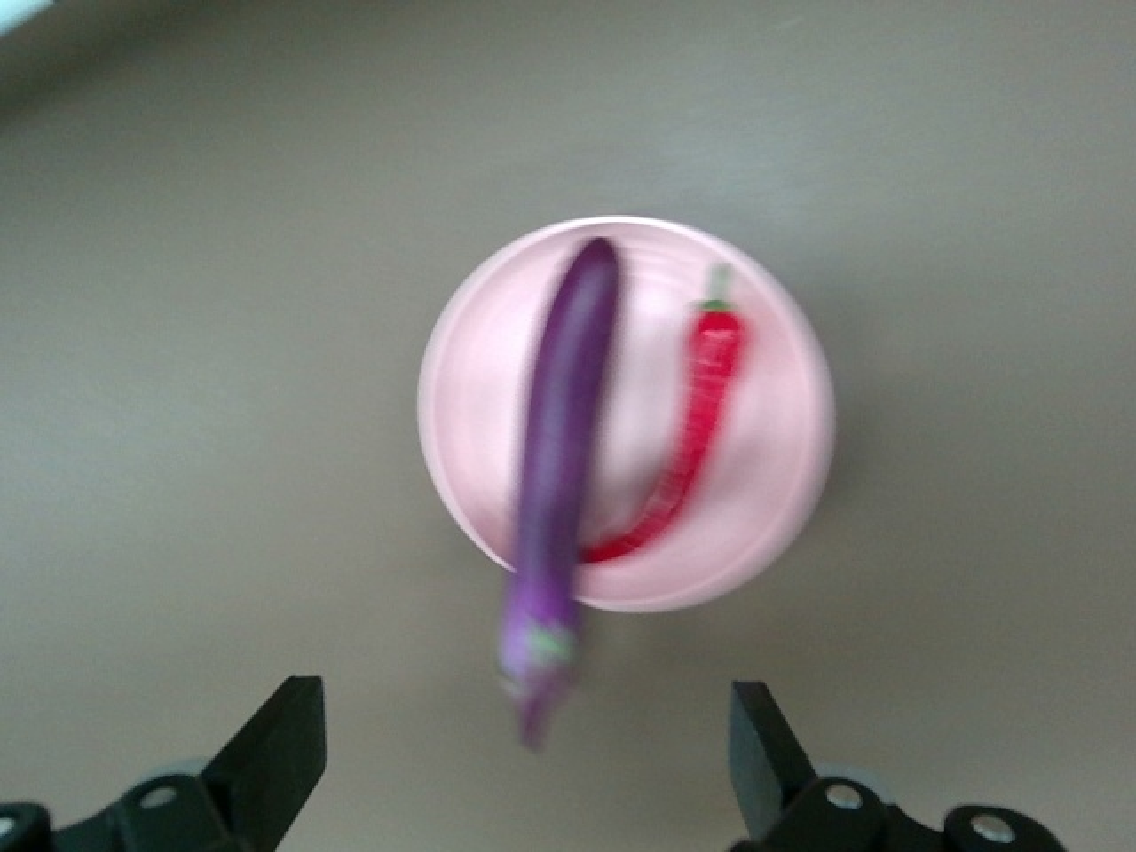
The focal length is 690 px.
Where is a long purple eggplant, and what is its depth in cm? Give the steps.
Position in the image: (565, 391)
Endpoints: (521, 487), (585, 494)
Span in the image = √((585 - 521)² + (494 - 487)²) = 64 px
Physical span ≈ 3.1 cm
Distance from the camera = focal length × physical span / span in the image = 690 × 3.1 / 64 = 33.4 cm
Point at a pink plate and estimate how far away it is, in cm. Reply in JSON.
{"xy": [758, 487], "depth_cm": 34.5}
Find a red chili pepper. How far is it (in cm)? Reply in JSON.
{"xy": [716, 345], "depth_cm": 32.2}
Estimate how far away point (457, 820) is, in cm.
43.9
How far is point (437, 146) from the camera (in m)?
0.344
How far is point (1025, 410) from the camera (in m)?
0.328
